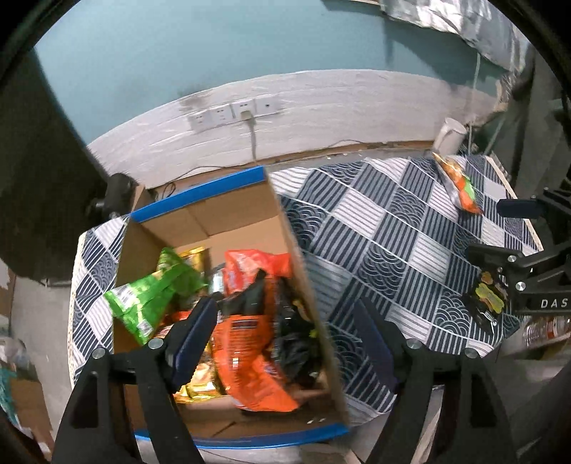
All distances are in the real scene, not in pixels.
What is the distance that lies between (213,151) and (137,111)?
0.373 metres

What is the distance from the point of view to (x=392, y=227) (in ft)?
1.084

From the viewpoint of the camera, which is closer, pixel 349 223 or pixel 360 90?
pixel 349 223

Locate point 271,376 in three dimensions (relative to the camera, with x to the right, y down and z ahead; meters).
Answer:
(-0.012, 0.125, 0.174)

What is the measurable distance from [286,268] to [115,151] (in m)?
0.927

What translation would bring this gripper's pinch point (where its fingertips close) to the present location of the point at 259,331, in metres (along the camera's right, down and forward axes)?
(-0.022, 0.048, 0.058)

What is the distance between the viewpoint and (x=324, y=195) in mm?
352

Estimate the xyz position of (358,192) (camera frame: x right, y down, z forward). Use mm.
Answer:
(127, -82, 356)

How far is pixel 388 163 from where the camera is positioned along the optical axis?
1.220ft

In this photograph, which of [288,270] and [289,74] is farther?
[289,74]

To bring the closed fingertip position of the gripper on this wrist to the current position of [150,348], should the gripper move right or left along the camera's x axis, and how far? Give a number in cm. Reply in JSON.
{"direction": "left", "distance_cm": 5.2}

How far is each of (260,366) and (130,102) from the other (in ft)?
2.903

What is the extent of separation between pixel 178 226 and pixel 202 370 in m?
0.216

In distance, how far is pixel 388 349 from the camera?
6.9cm

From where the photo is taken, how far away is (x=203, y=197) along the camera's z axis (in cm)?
28.6

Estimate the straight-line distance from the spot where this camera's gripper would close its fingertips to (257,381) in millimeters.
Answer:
108

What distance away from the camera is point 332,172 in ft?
1.217

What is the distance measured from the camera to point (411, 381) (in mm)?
52

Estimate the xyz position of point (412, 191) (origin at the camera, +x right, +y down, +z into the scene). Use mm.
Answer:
(246, -95, 363)

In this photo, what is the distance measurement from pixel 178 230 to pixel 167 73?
0.601m

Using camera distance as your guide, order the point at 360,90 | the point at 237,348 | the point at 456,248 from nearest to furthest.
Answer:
the point at 237,348 < the point at 456,248 < the point at 360,90

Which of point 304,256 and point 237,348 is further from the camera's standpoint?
point 304,256

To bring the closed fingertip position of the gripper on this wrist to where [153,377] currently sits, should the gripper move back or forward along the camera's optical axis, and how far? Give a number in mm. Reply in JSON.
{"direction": "back", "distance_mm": 78}

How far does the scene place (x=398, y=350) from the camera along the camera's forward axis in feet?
0.221

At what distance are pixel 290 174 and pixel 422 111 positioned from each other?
2.863 ft

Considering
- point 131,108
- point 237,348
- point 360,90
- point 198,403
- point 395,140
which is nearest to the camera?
point 237,348

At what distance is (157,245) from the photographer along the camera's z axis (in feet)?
1.073
